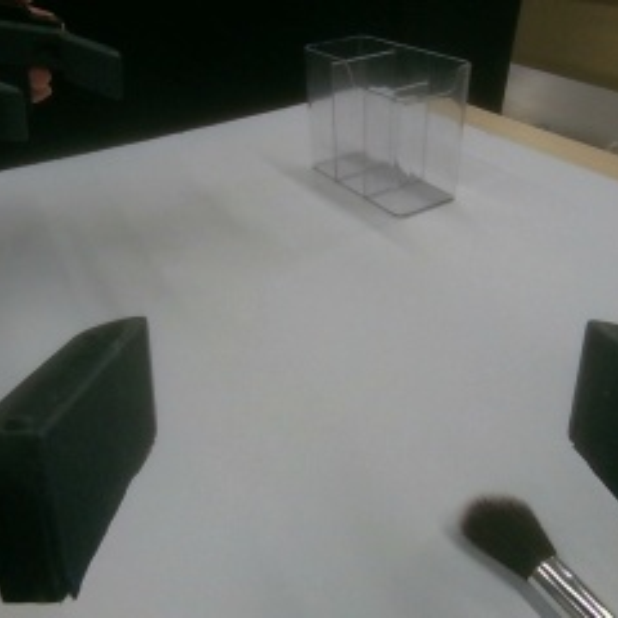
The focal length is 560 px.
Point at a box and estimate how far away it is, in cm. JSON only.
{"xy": [410, 155], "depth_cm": 39.8}
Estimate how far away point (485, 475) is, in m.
0.238
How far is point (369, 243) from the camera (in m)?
0.393
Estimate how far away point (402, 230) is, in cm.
40.5
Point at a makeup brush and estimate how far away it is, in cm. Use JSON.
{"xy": [500, 529], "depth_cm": 21.8}
